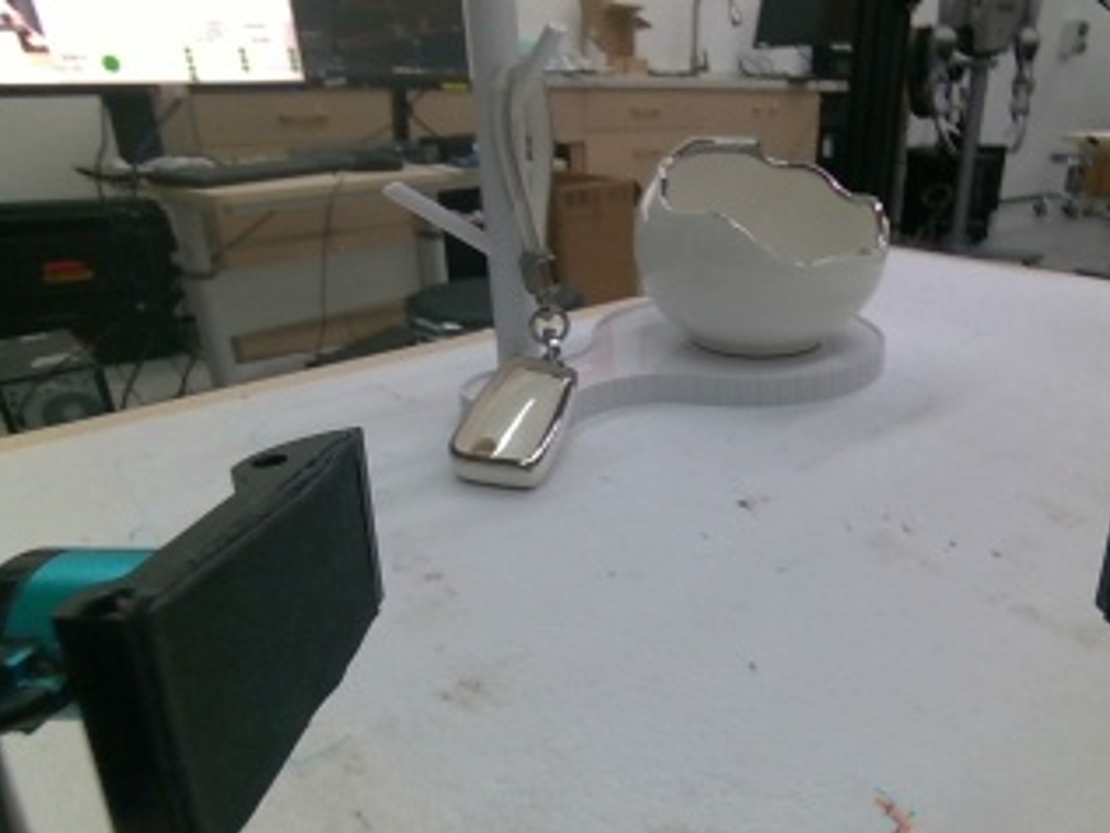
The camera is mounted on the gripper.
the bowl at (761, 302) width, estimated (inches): 4.9
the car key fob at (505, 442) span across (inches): 1.5
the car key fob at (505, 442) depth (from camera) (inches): 12.0
